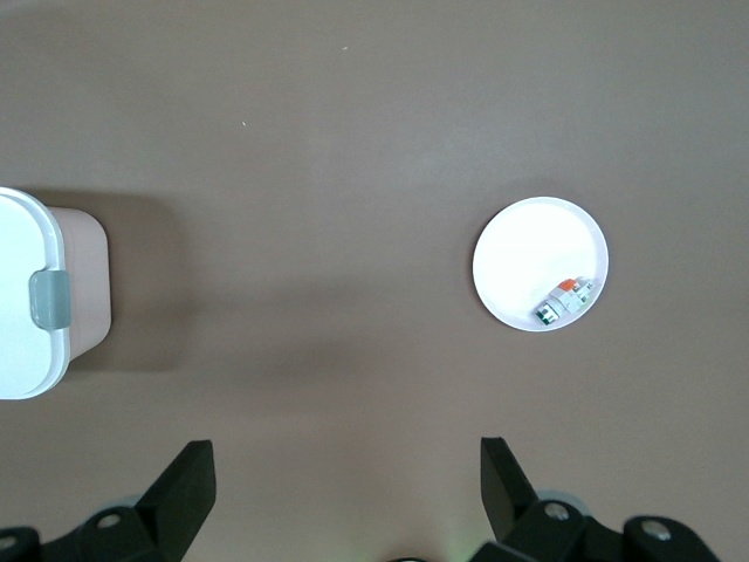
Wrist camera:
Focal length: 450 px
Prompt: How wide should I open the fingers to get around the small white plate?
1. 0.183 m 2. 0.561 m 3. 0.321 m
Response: 1

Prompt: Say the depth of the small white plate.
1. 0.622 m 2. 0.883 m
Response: 1

